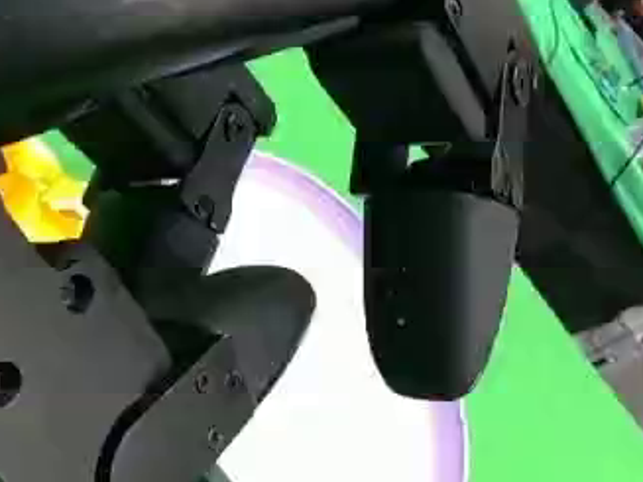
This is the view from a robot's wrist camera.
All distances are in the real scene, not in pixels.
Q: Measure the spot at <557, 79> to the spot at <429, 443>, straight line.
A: 75.3 centimeters.
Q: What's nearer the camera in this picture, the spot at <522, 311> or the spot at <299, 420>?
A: The spot at <299, 420>.
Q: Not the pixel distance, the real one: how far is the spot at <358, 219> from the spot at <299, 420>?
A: 12.8 centimeters.
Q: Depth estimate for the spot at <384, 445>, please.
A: 38.1 centimeters.
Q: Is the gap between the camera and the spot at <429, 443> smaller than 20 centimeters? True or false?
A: False.
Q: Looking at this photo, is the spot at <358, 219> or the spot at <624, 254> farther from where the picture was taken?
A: The spot at <624, 254>.
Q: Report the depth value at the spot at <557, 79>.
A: 101.7 centimeters.
